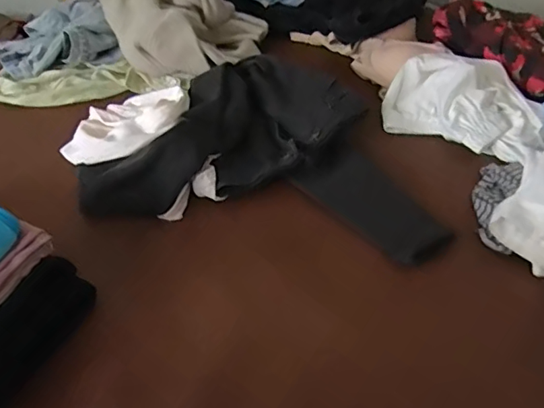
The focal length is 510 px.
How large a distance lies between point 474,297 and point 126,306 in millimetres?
486

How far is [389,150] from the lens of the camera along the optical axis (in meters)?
0.865

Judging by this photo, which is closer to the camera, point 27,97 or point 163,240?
point 163,240

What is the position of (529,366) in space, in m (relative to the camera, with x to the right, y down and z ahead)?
(0.340, 0.214, 0.671)

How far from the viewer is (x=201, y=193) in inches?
31.58

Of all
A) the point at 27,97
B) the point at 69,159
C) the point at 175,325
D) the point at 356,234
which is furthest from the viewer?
the point at 27,97

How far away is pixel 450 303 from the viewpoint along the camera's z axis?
2.401 ft

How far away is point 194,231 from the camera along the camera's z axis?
77.9 cm

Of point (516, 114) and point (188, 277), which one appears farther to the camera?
point (516, 114)

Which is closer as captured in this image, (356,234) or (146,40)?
(356,234)

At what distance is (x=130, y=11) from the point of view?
3.572 ft

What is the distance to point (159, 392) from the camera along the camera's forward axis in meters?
0.648

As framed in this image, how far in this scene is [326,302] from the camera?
743mm

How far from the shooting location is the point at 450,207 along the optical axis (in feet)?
2.580

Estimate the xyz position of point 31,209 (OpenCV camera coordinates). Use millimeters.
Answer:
(-469, 11, 992)

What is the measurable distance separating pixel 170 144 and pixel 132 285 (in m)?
0.216

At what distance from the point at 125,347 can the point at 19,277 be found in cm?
15.8

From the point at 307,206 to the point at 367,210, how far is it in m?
0.091

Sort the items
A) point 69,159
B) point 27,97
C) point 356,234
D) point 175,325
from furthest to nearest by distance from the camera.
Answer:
point 27,97
point 69,159
point 356,234
point 175,325

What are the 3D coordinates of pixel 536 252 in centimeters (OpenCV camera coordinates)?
(36.9, 6.7, 71.0)

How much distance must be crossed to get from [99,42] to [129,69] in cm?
8.7

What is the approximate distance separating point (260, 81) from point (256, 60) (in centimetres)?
4.3

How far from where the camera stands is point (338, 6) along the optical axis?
46.77 inches
